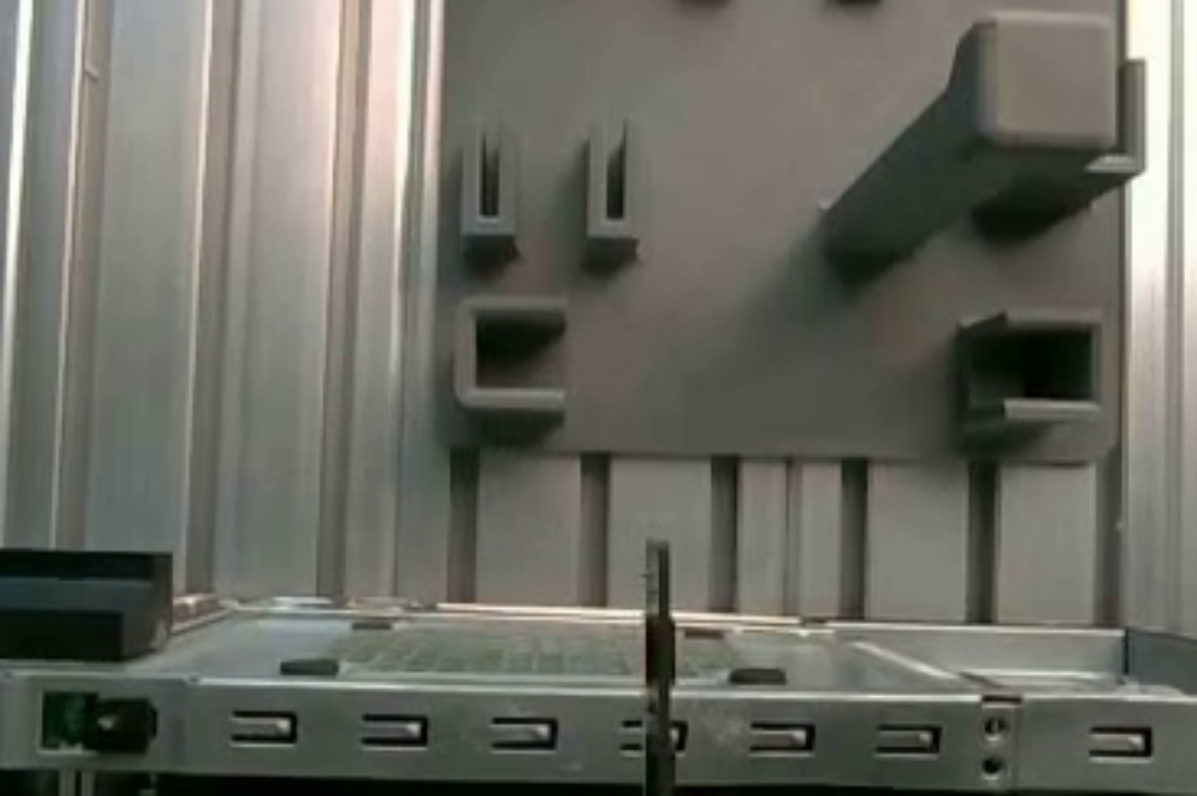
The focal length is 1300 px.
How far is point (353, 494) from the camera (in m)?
0.386
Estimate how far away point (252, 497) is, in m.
0.385
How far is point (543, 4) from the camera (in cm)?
38.9
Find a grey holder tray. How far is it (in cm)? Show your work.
Location: (794, 89)
Edges: (445, 90), (1140, 100)
Size in pixels = sqrt((1140 - 445)^2 + (100 - 90)^2) = 695 px
Real size: about 19.8 cm
Depth = focal length * real size / size in pixels = 1300 * 19.8 / 695 = 37.0 cm
